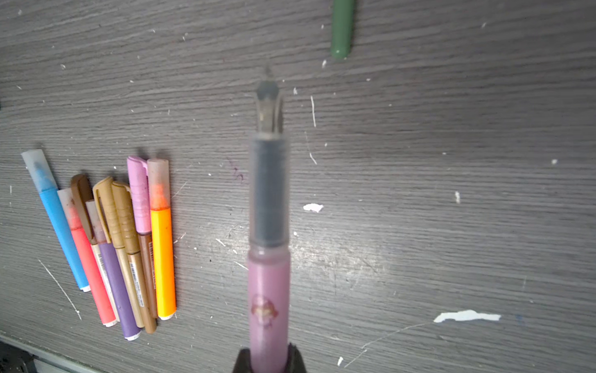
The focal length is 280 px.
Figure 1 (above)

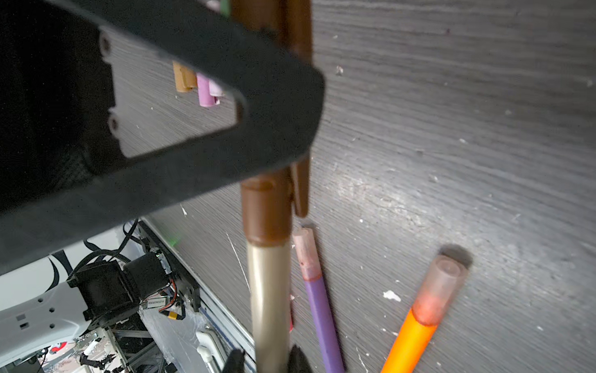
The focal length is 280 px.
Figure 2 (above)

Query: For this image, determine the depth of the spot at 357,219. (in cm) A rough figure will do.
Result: 18
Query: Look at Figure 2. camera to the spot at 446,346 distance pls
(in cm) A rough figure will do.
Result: 17
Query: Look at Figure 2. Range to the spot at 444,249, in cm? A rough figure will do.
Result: 15
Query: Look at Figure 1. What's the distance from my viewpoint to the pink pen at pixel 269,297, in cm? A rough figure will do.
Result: 7
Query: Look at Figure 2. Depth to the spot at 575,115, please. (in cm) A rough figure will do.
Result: 11
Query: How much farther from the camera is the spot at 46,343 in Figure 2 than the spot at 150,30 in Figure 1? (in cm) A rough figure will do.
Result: 11
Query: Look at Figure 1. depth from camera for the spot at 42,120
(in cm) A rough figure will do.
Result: 23
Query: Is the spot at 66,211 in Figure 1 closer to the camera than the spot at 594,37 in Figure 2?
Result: No
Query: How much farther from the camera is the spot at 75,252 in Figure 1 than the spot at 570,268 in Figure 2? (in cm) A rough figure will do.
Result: 12
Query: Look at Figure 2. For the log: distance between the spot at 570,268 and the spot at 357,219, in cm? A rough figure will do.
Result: 9
